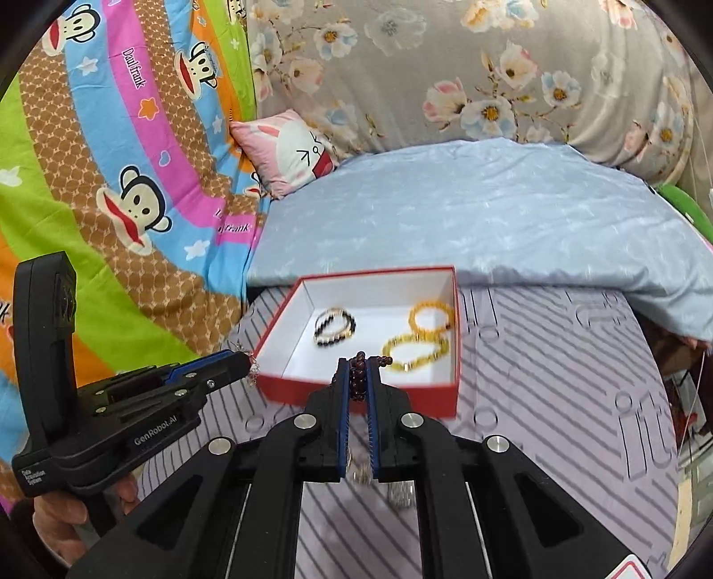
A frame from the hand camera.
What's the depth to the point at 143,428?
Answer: ~7.8 cm
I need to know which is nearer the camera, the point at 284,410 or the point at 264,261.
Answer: the point at 284,410
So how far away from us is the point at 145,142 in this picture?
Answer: ~42.2 cm
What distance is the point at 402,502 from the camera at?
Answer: ~19.7 cm
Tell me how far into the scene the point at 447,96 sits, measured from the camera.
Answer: ~77.8 cm
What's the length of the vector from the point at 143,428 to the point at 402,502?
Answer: ~21.7 cm
